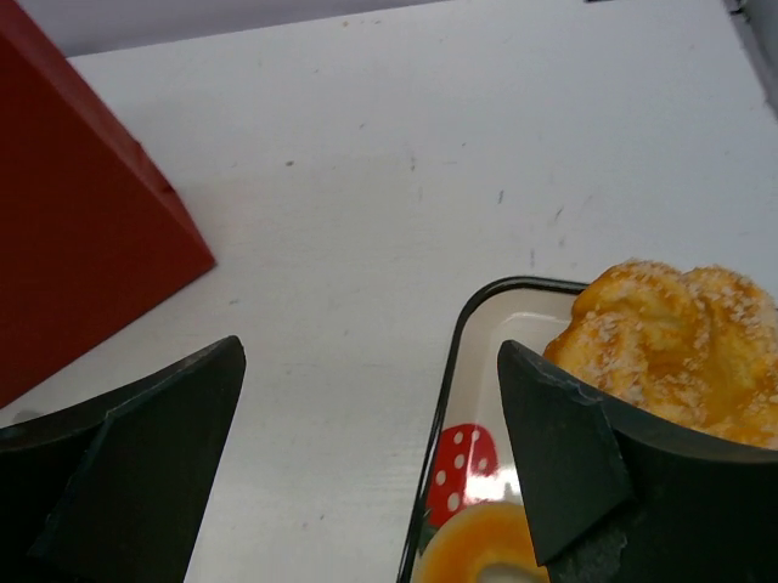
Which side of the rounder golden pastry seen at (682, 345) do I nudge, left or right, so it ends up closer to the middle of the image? right
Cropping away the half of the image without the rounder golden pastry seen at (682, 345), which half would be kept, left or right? right
